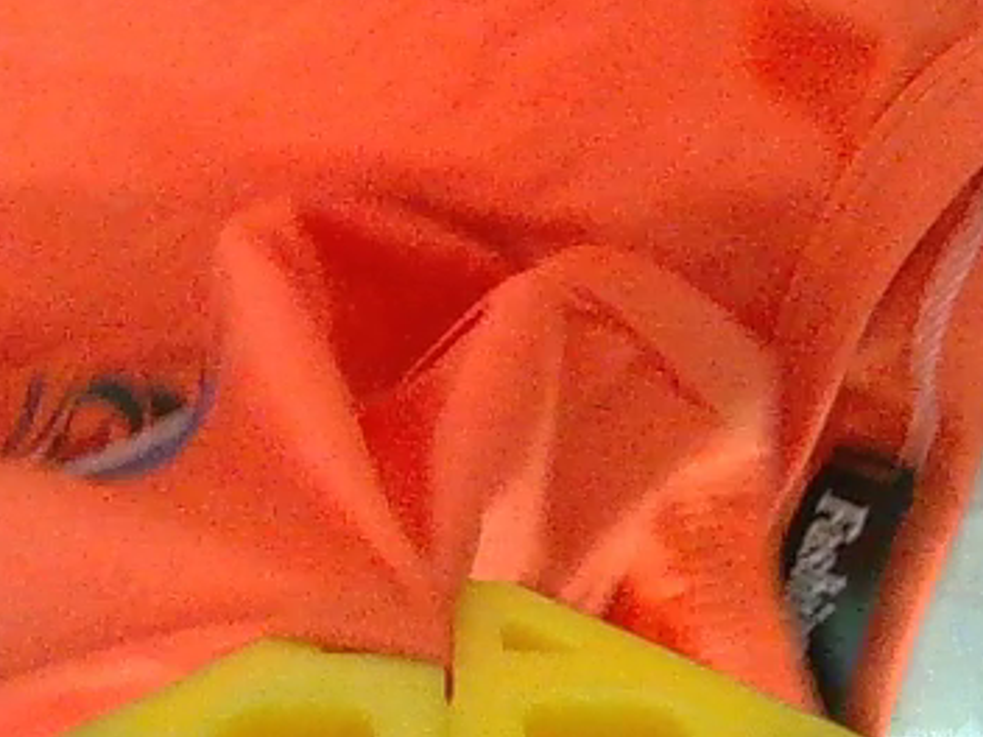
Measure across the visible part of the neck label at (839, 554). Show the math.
Physical size ≈ 3.3 cm
Endpoints: (808, 664), (869, 450)
Size in pixels = √((869 - 808)² + (664 - 450)²) = 223 px
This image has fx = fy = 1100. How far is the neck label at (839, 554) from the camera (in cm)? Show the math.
Distance = focal length · physical size / size in pixels = 1100 · 3.3 / 223 = 16.3 cm
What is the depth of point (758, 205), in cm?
16.9
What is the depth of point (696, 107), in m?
0.17
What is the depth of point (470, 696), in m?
0.07
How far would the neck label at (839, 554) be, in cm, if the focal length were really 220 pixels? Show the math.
Distance = focal length · physical size / size in pixels = 220 · 3.3 / 223 = 3.3 cm
